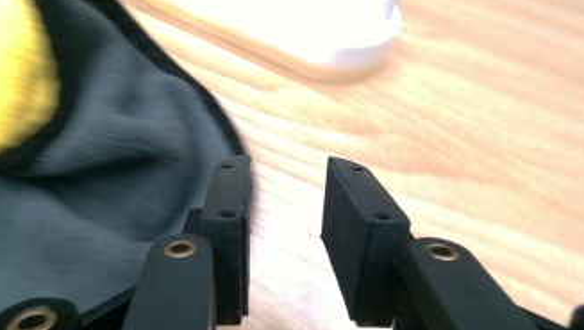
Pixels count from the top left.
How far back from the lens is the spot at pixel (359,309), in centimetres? About 8.4 cm.
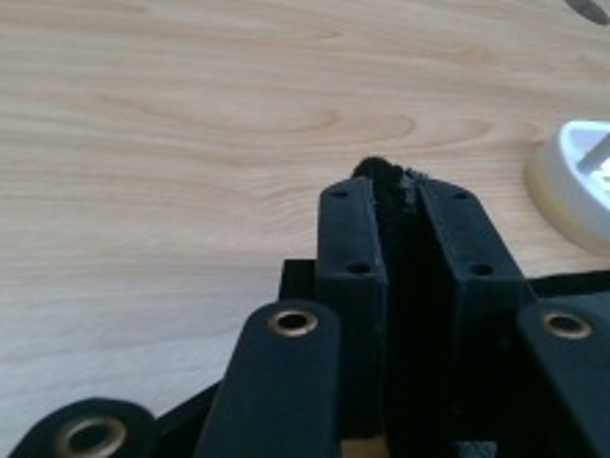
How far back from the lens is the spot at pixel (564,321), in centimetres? About 7.0 cm.
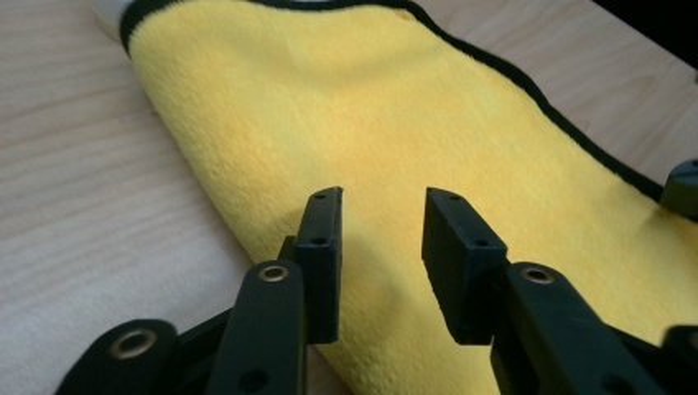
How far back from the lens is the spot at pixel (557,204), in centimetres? About 18.6 cm.
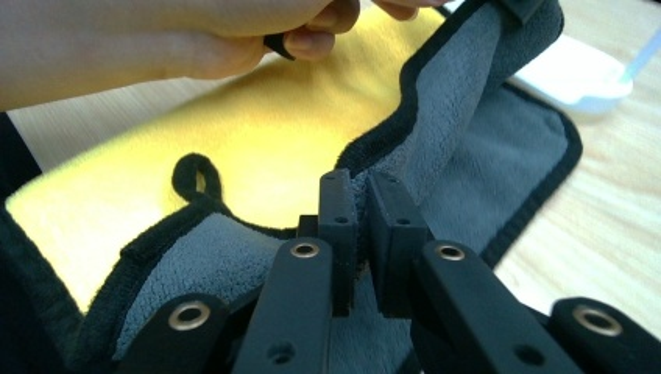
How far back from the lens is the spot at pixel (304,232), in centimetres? About 8.9 cm.
